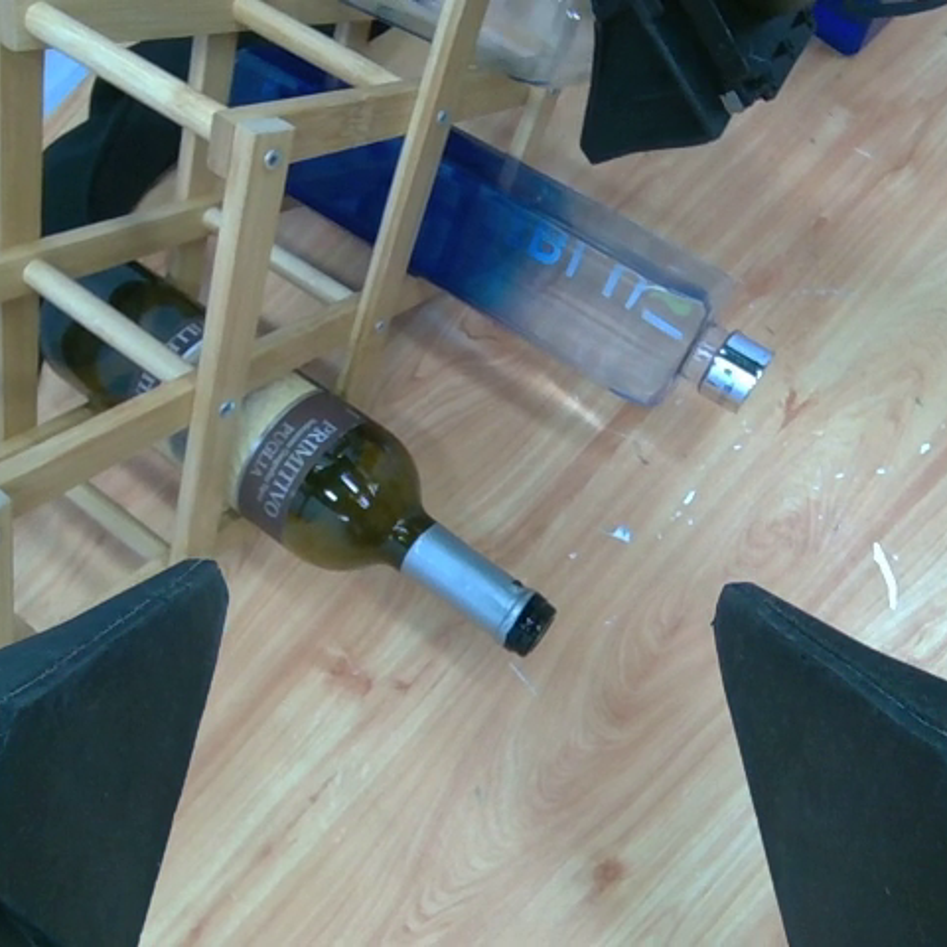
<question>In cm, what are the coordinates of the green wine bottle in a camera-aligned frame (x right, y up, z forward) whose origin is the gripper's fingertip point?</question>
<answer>(-6.4, 2.0, 22.6)</answer>
